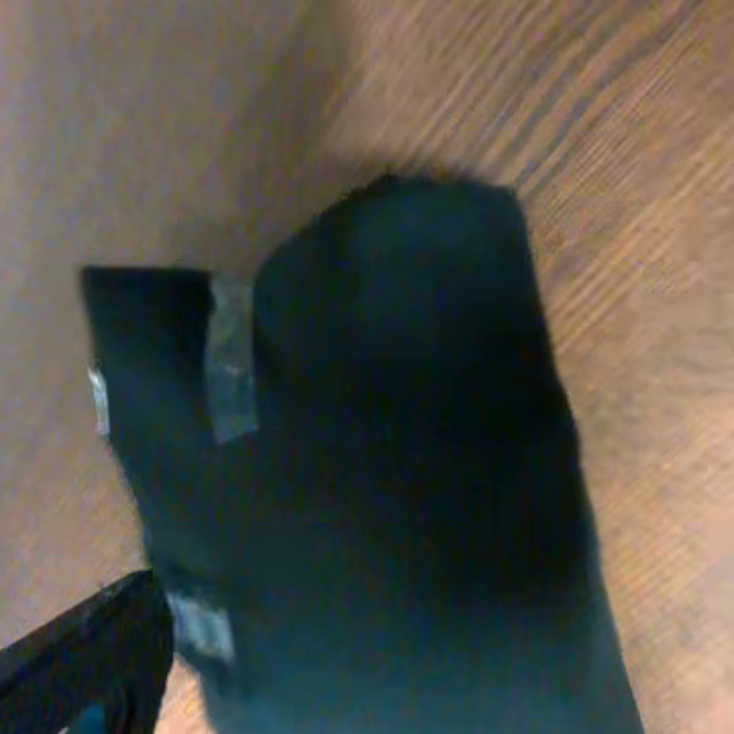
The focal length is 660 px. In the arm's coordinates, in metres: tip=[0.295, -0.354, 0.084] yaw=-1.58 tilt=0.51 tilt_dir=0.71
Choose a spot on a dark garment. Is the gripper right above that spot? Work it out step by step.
Dark garment: pixel (376, 529)
Where the gripper would land: (548, 487)
Error right in the picture ≈ -0.033 m
Error up in the picture ≈ -0.006 m
Picture right, in the arm's axes = (cos(yaw), sin(yaw)) = (cos(-1.58), sin(-1.58)) = (-0.009, -1.000)
Picture up, in the arm's axes = (-sin(yaw), cos(yaw)) = (1.000, -0.009)
Move = error right × picture right + error up × picture up = -0.033 × (-0.009, -1.000) + (-0.006) × (1.000, -0.009) = (-0.006, 0.033) m
Target = tip + move = (0.295, -0.354) + (-0.006, 0.033) = (0.289, -0.321) m
Distance to move = √((-0.006)² + 0.033²) = 0.034 m
Lined up (within 0.02 m)? 0.034 ≥ 0.02, so no
